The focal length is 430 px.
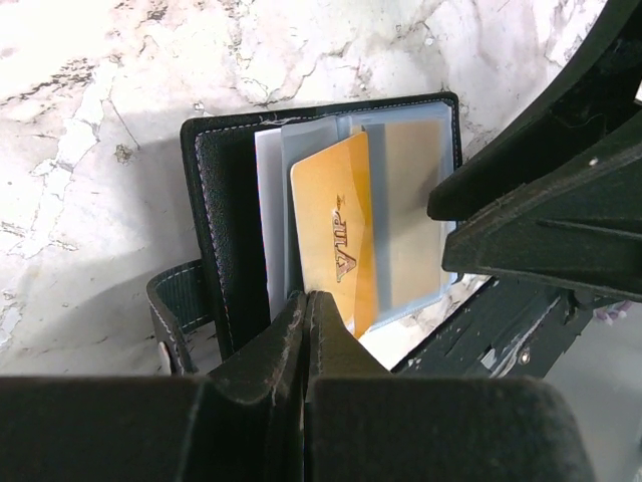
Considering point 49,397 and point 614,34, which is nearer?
point 49,397

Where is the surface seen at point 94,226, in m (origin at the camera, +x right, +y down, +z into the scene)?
(-0.067, -0.004, 0.131)

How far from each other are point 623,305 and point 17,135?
0.54 meters

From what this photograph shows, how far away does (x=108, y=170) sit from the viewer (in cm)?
13.1

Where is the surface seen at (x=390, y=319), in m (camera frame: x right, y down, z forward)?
(0.033, 0.038, 0.206)

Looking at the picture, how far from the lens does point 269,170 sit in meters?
0.13

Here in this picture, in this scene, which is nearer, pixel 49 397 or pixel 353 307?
pixel 49 397

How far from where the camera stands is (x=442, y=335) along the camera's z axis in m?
0.26

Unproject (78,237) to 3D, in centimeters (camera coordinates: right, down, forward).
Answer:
(-7.1, -0.1, 12.8)

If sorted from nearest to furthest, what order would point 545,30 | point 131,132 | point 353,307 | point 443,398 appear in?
point 443,398 < point 131,132 < point 353,307 < point 545,30

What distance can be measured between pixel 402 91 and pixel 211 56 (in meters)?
0.10

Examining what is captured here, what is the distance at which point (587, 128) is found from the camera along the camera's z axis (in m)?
0.17

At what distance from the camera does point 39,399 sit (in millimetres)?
33

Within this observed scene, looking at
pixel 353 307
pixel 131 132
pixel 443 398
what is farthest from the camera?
pixel 353 307

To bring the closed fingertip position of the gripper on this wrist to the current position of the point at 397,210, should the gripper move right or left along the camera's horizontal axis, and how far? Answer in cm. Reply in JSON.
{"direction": "right", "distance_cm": 3.8}

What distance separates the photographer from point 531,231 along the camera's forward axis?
0.495 feet

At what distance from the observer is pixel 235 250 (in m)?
0.14

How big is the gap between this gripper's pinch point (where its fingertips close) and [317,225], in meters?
0.03

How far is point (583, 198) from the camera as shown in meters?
0.14

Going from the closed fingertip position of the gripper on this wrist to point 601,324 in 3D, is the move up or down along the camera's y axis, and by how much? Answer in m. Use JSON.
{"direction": "down", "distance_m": 0.065}

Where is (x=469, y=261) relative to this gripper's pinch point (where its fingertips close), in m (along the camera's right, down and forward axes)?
(0.058, -0.013, 0.011)

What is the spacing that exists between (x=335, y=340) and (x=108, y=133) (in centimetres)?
9.1

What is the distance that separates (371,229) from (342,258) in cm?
2.5

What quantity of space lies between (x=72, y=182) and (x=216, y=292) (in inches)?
2.03

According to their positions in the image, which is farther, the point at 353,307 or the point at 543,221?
the point at 353,307

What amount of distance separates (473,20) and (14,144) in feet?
0.73

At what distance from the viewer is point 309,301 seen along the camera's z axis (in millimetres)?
134
